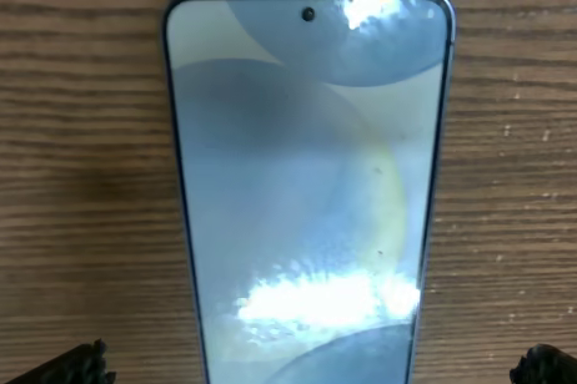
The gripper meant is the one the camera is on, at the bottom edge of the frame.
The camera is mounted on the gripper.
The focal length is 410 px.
Right now, the phone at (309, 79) is 7.4 cm from the gripper tips.
